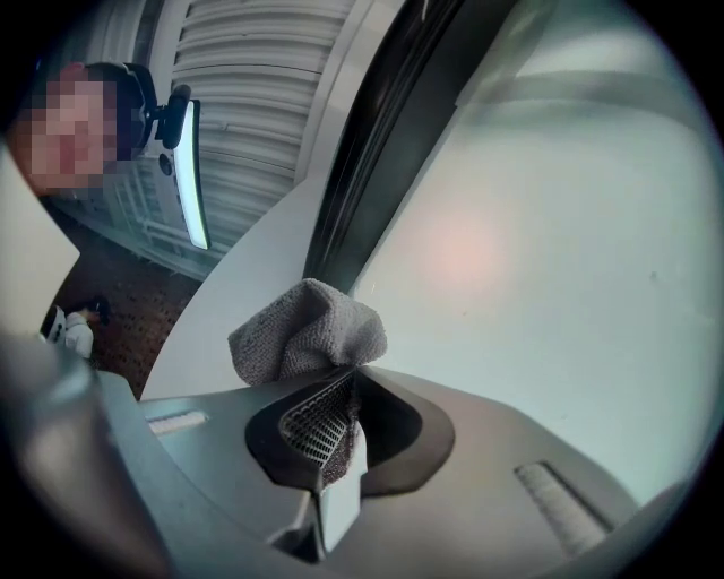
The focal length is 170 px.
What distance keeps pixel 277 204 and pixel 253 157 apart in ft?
2.999

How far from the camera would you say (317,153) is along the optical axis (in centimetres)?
89.2

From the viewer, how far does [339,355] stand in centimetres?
10.1

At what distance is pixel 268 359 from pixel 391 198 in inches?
9.96

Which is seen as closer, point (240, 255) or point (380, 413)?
point (380, 413)

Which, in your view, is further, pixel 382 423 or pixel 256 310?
pixel 256 310

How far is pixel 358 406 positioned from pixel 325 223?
271mm

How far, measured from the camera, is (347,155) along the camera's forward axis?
0.656 feet

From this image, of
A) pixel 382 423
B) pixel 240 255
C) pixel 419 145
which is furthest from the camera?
pixel 240 255

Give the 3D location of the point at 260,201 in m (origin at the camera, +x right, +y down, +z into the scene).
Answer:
(-0.946, -0.790, 1.353)

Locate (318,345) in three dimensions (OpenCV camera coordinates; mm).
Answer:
(-26, 35, 96)

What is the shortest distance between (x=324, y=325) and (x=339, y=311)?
0.040 feet

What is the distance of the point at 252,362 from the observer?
98 mm

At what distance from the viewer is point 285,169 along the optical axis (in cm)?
114.5

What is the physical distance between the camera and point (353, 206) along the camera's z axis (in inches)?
9.71

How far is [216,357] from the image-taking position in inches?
11.06

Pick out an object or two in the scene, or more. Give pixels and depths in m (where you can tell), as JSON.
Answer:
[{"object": "cloth", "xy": [306, 330], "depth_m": 0.098}, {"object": "glass", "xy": [543, 260]}]

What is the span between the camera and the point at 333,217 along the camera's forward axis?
0.881 feet
